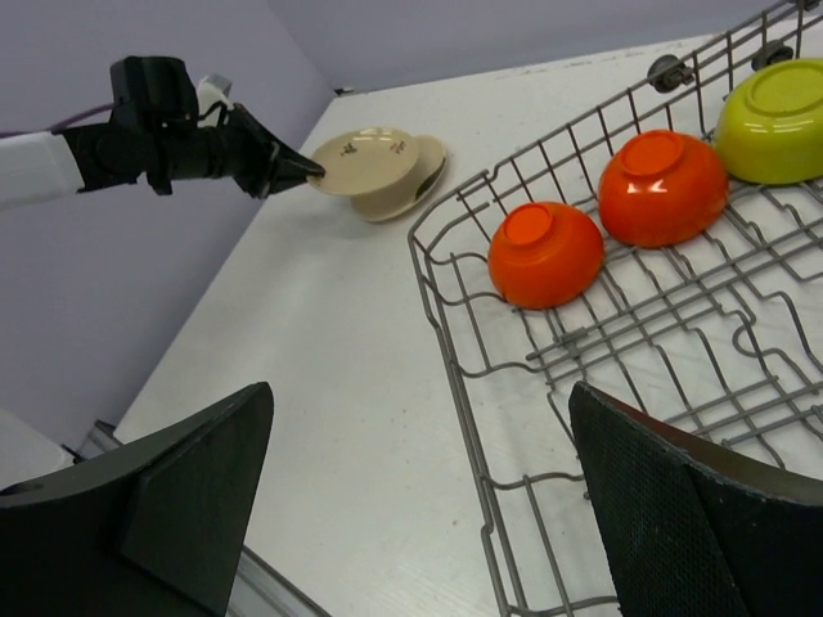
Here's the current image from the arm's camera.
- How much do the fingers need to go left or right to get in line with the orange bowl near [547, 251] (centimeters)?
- Roughly 11.0 centimeters right.
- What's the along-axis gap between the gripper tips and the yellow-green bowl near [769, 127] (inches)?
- Approx. 11.2 inches.
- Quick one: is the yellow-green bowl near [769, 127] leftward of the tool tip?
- no
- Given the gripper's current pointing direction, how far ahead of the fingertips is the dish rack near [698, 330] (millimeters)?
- 144 millimeters.
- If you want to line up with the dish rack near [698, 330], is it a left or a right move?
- Right, judging by the image.
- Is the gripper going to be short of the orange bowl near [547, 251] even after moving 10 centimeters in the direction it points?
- yes
